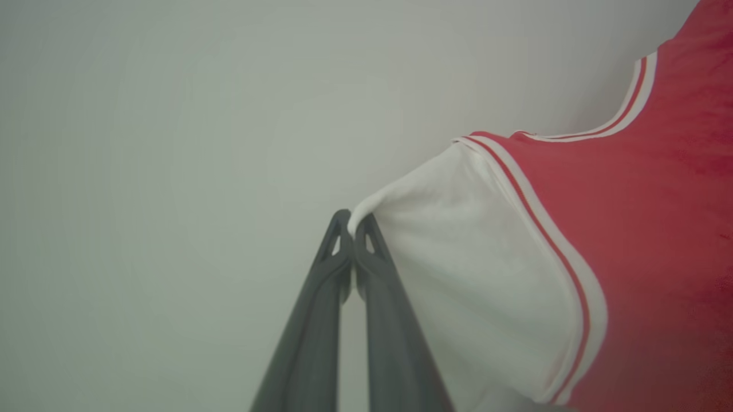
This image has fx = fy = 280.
Along the camera's viewing axis, pixel (252, 22) is 227mm out.
